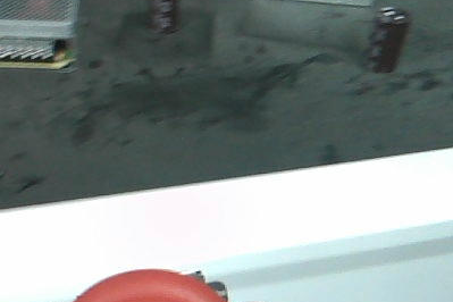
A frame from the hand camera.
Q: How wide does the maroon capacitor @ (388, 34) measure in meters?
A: About 0.029 m.
